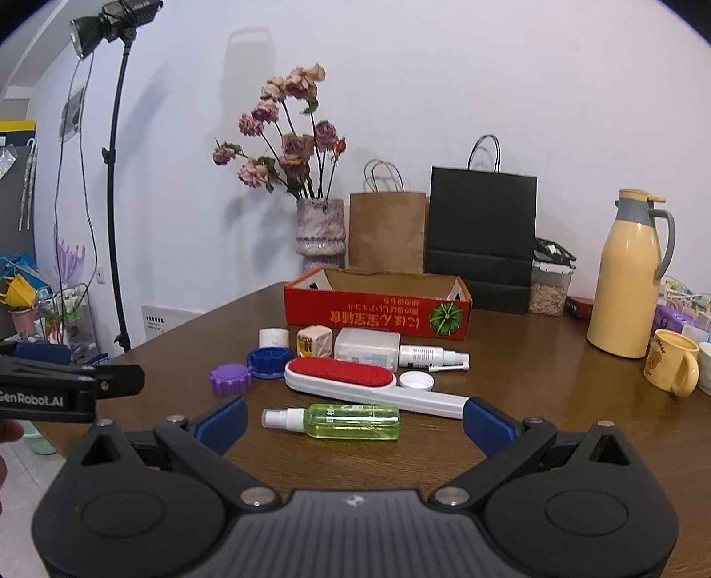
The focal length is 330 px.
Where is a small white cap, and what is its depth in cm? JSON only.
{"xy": [416, 380], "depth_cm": 38.0}
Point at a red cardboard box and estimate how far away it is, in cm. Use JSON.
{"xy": [418, 306], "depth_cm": 54.0}
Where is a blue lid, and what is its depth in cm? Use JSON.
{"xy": [267, 362], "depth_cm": 40.3}
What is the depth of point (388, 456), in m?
0.276
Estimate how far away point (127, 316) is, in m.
1.316
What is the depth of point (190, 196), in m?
1.020
